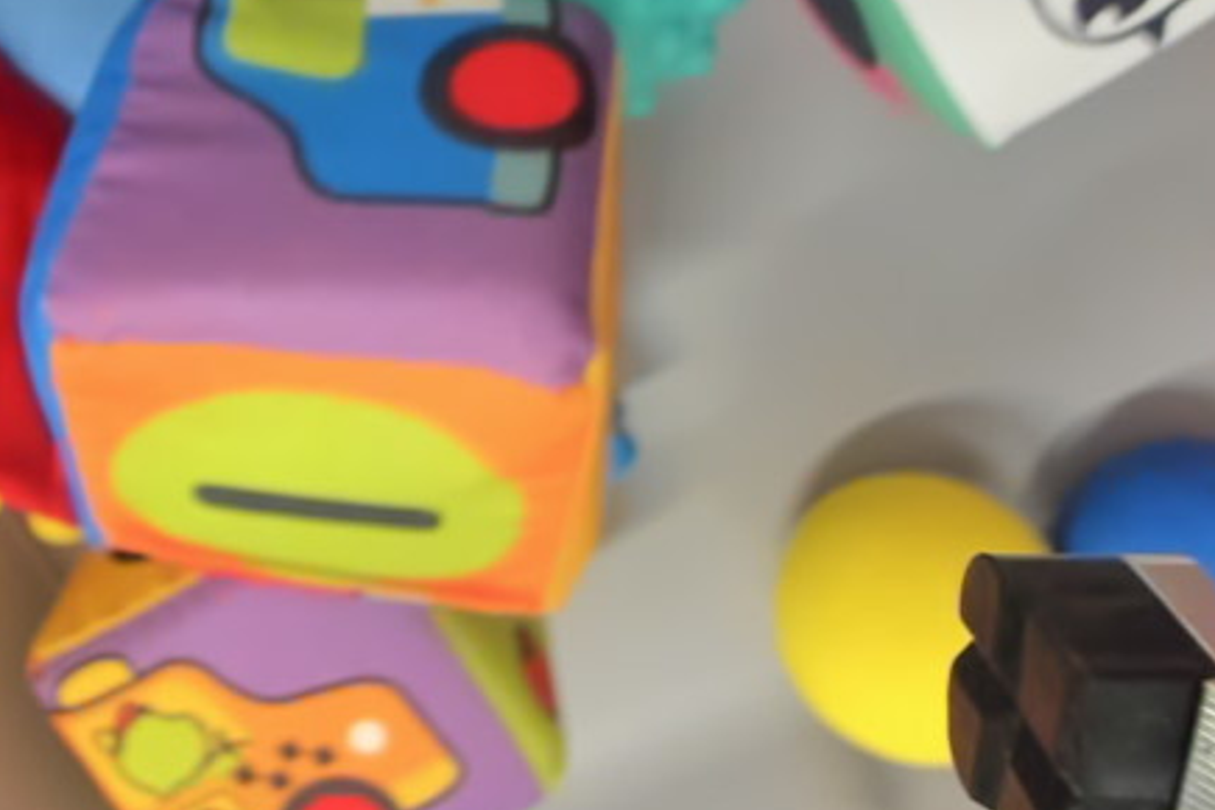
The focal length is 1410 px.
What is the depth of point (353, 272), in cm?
19.2
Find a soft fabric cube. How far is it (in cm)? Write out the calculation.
Position in the image: (266, 727)
Edge pixels: (36, 698), (558, 778)
Span in pixels = sqrt((558 - 36)^2 + (778 - 698)^2) = 528 px
True span ≈ 10.1 cm
Depth = focal length * true span / span in pixels = 1410 * 10.1 / 528 = 27.0 cm
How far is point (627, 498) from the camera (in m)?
0.340
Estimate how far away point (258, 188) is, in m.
0.203
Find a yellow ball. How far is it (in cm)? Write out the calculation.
Position in the image: (875, 635)
Edge pixels: (835, 726), (947, 479)
Span in pixels = sqrt((947 - 835)^2 + (726 - 479)^2) = 271 px
True span ≈ 5.9 cm
Depth = focal length * true span / span in pixels = 1410 * 5.9 / 271 = 30.7 cm
